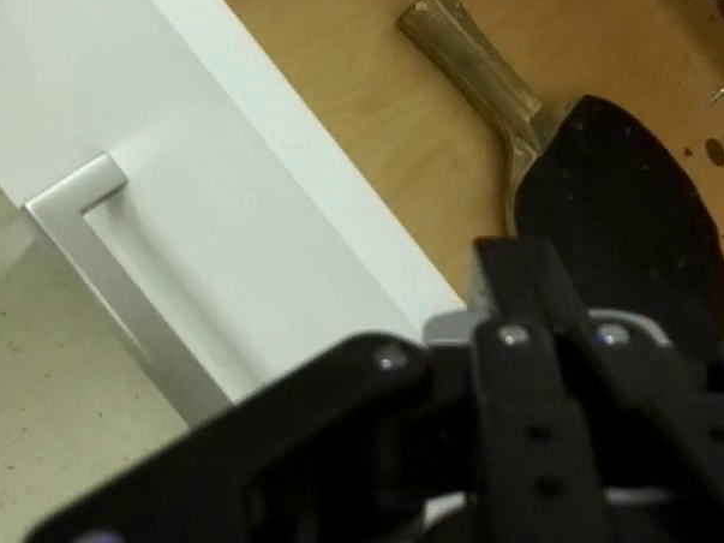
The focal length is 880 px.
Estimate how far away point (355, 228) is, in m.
0.236
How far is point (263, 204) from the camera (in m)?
0.247
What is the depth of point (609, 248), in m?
0.460
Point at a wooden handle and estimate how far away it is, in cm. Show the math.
Position in the image: (441, 27)
Opposite edges: (417, 0), (546, 146)
Span in the image = √((546 - 417)² + (146 - 0)²) = 195 px
True span ≈ 10.0 cm
Distance = focal length · true span / span in the image = 880 · 10.0 / 195 = 45.1 cm
